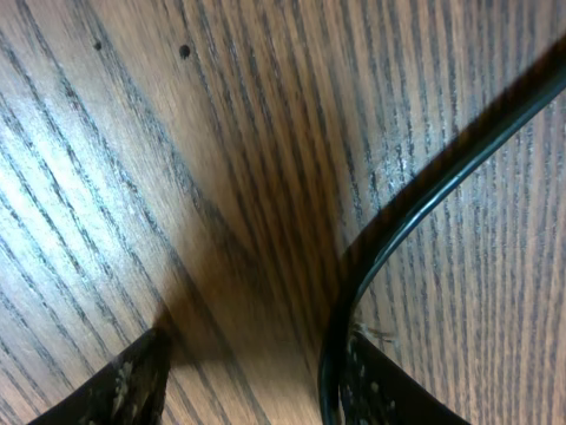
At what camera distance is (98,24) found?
6.4cm

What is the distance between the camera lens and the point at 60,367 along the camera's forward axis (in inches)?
3.74

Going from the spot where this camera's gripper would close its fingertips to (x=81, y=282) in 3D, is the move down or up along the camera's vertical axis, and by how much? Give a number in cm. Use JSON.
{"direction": "up", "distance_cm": 1.8}

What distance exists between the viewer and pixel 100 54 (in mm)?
66

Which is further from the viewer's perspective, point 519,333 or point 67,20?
point 519,333

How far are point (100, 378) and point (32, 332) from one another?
0.040m

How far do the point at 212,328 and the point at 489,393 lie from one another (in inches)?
2.99

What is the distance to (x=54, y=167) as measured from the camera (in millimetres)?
74

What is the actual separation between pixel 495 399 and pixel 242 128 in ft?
0.323

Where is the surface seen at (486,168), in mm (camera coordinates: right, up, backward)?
(40, 9, -79)

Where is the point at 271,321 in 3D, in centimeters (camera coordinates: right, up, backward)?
(-0.3, -2.6, -9.2)

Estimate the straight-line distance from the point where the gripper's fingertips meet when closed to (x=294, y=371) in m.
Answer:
0.013

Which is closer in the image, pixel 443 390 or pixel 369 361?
pixel 369 361

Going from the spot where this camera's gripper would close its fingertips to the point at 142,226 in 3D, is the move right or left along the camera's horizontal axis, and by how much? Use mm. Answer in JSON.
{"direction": "left", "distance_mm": 22}

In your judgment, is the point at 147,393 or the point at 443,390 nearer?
the point at 147,393

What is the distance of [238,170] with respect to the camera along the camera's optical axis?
7.6 cm

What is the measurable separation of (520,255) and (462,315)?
1.9 cm

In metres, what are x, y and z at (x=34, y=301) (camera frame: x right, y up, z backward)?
(-0.059, -0.021, -0.086)

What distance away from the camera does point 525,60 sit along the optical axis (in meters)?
0.071

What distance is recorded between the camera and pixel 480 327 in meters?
0.095

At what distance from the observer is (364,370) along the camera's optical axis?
7.4cm

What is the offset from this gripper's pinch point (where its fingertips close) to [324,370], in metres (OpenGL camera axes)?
(0.018, -0.006, -0.002)

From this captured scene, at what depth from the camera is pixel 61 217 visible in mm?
78

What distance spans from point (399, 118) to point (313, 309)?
0.046 metres

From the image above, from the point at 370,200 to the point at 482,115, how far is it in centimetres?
2.6
